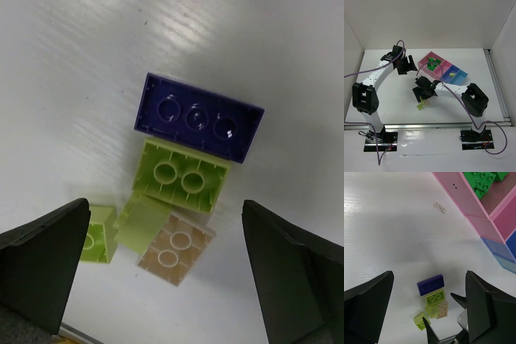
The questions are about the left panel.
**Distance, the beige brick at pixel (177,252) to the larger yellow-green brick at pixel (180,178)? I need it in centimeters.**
4.7 cm

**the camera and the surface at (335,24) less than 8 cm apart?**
No

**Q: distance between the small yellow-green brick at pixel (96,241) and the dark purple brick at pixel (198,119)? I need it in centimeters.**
10.0 cm

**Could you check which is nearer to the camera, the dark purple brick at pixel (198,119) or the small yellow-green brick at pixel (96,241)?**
The dark purple brick

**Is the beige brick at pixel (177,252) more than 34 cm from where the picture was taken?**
No

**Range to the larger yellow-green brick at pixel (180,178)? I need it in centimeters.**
15.8 cm

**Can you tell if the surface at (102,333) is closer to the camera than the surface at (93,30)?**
No

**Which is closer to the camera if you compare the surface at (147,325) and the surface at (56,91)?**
The surface at (56,91)

